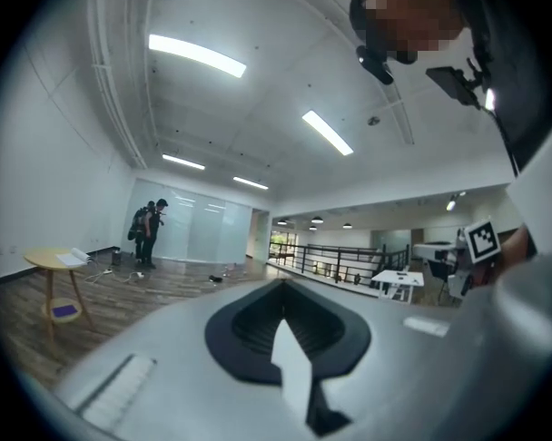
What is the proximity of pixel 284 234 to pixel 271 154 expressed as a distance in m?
3.059

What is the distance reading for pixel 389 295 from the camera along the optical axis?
2137 millimetres

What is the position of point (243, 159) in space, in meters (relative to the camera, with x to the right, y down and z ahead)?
(-0.997, -1.874, 3.954)

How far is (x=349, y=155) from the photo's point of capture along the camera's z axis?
10.336ft

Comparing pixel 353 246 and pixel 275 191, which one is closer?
pixel 353 246

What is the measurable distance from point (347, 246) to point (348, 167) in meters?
2.589

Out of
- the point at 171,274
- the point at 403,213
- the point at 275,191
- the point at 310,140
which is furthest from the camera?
the point at 275,191

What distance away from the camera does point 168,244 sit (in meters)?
3.543

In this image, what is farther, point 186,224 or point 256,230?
point 256,230

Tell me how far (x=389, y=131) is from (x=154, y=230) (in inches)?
214.10

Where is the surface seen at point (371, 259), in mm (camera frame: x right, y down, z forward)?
(2584, 1068, 3210)

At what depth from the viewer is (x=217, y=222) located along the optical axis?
4.458m

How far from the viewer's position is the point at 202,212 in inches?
165.68

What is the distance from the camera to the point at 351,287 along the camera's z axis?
285.3cm

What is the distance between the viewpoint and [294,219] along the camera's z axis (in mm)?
5355

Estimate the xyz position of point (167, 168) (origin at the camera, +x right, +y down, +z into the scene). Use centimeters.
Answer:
(-343.7, -162.0, 357.3)

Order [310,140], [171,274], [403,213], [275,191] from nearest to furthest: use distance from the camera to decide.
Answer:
[171,274] → [310,140] → [403,213] → [275,191]

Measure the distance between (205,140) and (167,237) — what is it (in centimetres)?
302.4

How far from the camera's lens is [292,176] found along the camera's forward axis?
483.1 centimetres

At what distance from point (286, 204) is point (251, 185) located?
5.138ft

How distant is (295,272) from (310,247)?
3.112 feet

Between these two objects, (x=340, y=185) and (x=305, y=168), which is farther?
(x=305, y=168)

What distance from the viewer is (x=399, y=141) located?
2112 millimetres
